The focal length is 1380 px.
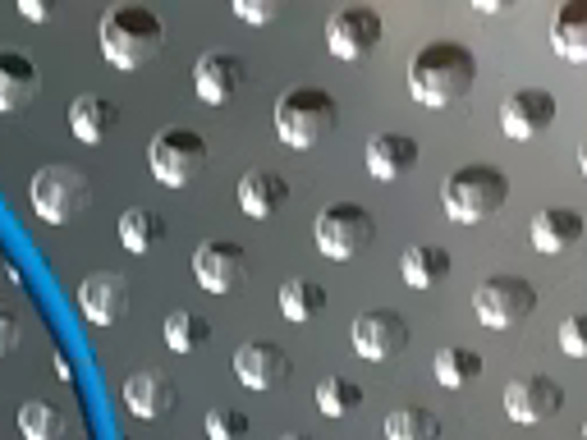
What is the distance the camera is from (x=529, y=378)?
0.769 feet

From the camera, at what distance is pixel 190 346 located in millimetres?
228

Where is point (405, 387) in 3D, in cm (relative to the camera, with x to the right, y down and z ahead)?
(1.9, 2.8, 23.2)

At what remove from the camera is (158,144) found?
0.212m

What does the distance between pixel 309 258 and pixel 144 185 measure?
2.9 cm

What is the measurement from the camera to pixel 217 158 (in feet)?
0.694

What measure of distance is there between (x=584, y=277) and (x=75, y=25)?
0.289 feet

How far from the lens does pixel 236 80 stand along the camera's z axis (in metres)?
0.208

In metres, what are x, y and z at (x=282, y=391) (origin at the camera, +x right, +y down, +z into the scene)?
(-0.002, 0.029, 0.233)

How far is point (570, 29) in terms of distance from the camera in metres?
0.207

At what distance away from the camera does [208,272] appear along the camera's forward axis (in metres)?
0.224

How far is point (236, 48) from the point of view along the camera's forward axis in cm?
20.4

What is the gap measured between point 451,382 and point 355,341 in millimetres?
18

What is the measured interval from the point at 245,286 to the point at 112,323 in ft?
0.076

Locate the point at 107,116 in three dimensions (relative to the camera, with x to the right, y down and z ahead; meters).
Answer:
(-0.028, -0.016, 0.211)

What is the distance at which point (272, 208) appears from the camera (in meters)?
0.217
